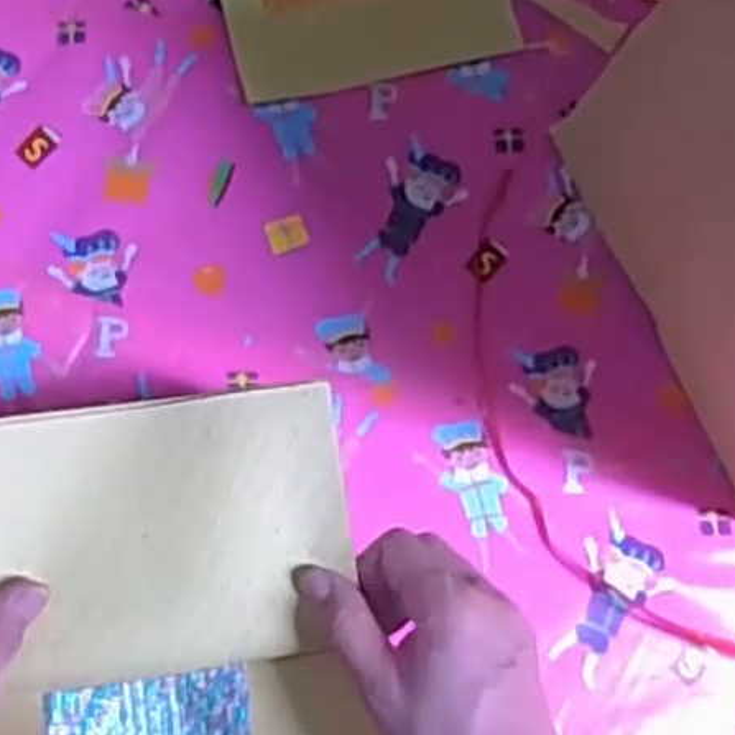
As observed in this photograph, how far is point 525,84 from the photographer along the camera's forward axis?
25.95 inches

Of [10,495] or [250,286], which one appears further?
[250,286]

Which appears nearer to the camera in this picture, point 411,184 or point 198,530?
point 198,530

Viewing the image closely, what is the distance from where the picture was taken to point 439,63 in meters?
0.655

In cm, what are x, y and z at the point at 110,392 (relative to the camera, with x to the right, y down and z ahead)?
(-13.2, 1.2, 60.0)

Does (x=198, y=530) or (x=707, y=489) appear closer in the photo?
(x=198, y=530)

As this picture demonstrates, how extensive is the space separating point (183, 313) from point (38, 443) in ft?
0.495

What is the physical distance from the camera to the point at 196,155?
0.630 metres

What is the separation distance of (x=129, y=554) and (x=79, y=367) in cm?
14.6

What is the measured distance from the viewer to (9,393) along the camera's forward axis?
59.5 cm

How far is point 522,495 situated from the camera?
0.615 meters

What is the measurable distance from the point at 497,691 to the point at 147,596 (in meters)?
0.145

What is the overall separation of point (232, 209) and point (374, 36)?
0.128 meters

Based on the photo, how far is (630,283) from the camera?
2.104ft

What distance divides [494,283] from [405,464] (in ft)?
0.355

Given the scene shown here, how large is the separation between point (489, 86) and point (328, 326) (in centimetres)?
16.4

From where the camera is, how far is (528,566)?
60.9 cm

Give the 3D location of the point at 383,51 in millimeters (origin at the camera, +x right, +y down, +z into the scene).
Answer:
(9, -176, 651)

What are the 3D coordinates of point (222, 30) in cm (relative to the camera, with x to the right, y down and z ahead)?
(-8.0, -18.8, 64.3)

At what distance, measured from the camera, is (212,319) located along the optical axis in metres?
0.617

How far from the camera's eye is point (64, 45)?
2.070 ft
